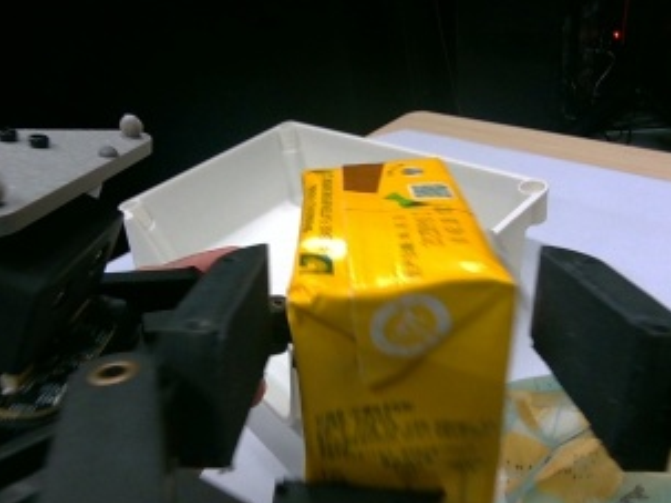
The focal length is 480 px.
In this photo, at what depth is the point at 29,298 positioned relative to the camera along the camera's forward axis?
0.303ft

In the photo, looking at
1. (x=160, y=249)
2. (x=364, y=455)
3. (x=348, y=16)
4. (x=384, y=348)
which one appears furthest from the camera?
(x=348, y=16)

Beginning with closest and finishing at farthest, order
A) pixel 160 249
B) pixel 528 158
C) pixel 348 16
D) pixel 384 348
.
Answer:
1. pixel 384 348
2. pixel 160 249
3. pixel 528 158
4. pixel 348 16

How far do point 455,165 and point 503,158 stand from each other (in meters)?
0.178

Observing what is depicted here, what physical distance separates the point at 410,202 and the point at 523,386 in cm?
15.9

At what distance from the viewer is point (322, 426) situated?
0.080m

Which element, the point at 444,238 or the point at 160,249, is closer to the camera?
the point at 444,238

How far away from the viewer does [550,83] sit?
57.50 inches

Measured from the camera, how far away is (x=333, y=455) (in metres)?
0.088

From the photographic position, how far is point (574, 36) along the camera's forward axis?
157.5 cm

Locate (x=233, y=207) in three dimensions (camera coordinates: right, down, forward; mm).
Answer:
(-98, -43, 471)

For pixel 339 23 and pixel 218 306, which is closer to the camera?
pixel 218 306

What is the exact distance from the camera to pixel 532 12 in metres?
1.360

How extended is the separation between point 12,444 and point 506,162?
474mm

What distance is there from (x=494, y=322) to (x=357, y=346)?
21 mm

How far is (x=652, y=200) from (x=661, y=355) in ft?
1.281

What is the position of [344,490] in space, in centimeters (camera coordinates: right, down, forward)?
(0.2, 4.9, 9.8)

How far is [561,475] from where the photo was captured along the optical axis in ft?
0.611

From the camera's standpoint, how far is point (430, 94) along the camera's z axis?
1565mm

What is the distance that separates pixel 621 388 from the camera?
69 millimetres

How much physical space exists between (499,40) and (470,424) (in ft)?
5.149

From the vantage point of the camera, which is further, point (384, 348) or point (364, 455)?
point (364, 455)

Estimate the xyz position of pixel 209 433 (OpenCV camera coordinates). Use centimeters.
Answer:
(-1.8, 2.6, 7.0)
